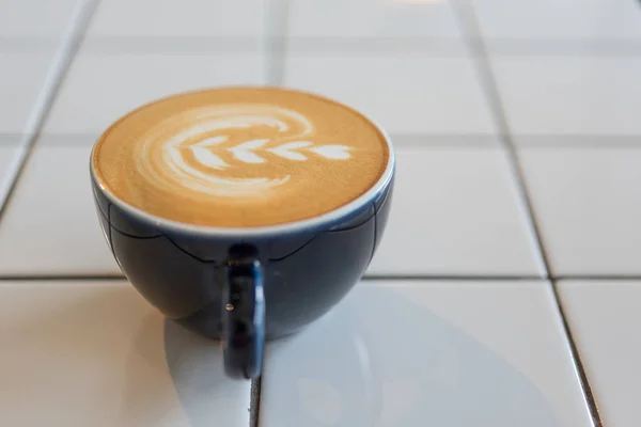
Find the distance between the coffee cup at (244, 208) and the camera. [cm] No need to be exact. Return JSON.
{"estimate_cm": 37}
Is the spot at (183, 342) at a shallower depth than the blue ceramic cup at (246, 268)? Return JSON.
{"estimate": false}
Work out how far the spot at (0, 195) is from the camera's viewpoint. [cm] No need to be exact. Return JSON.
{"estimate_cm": 50}
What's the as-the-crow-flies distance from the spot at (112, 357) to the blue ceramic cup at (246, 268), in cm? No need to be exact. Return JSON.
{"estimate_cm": 8}
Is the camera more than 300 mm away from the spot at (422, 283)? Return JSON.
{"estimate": true}
